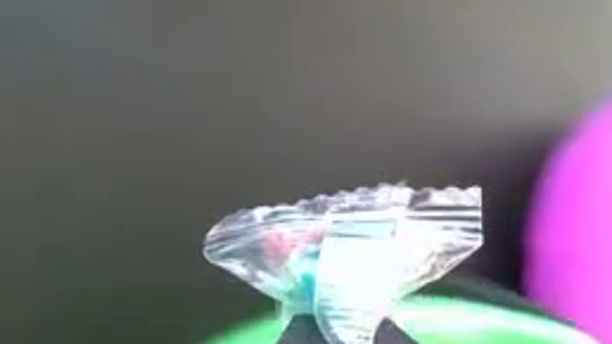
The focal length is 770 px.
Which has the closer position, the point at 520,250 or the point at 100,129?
the point at 100,129

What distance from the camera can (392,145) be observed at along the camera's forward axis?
306mm

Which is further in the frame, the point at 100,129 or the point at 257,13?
the point at 257,13

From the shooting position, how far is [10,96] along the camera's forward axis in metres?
0.252

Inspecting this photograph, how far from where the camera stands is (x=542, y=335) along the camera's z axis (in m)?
0.148

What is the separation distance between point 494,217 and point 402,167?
0.047 metres

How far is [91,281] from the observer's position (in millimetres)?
253

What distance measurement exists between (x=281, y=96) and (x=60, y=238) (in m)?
0.096

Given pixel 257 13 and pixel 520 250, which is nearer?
pixel 257 13

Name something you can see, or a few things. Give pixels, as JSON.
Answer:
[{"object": "small clear blue-and-white candy", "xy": [349, 240]}]

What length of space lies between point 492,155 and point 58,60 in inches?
6.95

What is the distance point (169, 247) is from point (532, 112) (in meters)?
0.169

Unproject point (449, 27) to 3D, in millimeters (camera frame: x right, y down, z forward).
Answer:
(59, -59, 326)

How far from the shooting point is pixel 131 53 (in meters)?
0.270

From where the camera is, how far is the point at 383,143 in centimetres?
30.5

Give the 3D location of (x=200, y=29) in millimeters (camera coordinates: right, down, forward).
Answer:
(-39, -51, 282)

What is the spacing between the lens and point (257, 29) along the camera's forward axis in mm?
291

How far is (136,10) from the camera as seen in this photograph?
0.273m
